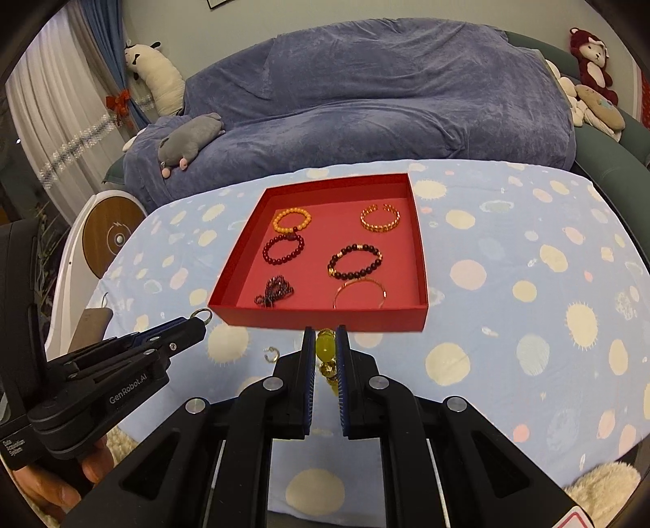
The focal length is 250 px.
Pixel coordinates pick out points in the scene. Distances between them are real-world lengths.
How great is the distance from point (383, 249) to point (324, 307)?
112mm

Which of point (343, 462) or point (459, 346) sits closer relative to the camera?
point (343, 462)

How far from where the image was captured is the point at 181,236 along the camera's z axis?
485mm

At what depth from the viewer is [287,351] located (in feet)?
0.877

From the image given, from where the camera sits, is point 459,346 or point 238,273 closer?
point 459,346

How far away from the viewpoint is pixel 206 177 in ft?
3.217

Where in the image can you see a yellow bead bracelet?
(326, 349)

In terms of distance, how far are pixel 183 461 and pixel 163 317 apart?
0.381 metres

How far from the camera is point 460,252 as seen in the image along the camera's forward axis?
29.6 centimetres

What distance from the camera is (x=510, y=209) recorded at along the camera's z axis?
32.3 centimetres

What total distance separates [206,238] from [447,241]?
0.427 meters

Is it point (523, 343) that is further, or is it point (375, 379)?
point (523, 343)

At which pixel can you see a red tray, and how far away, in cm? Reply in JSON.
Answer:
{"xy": [236, 276], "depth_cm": 33.0}

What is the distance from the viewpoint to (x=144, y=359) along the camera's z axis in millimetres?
94

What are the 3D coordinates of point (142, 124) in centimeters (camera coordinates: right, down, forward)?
(-129.6, -105.1, 118.1)

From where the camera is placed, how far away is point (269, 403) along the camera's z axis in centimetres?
6.6

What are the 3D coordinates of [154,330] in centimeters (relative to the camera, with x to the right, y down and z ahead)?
(-12.5, 4.1, 14.9)

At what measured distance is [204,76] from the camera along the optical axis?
1.126 meters

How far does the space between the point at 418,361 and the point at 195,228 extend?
0.501m
